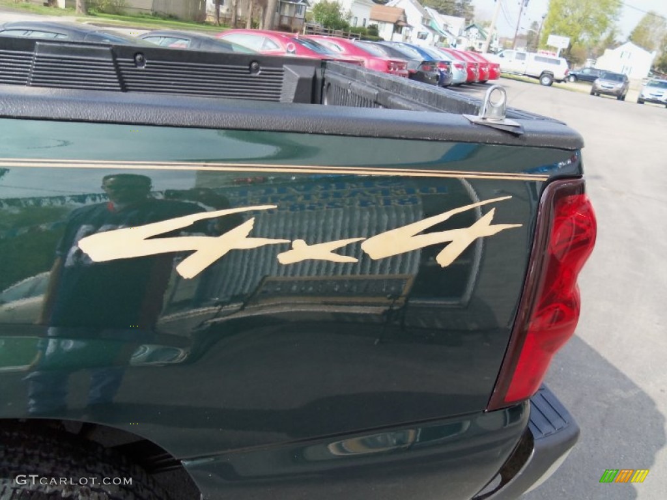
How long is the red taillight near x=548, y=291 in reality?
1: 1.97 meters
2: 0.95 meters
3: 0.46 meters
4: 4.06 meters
3
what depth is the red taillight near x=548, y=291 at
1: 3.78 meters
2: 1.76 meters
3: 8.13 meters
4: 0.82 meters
2
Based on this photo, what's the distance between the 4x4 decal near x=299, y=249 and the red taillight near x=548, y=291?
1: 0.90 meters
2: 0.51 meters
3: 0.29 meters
2
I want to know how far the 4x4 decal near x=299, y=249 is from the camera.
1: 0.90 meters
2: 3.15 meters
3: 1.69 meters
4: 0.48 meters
3
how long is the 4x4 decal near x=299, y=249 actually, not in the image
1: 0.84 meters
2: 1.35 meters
1
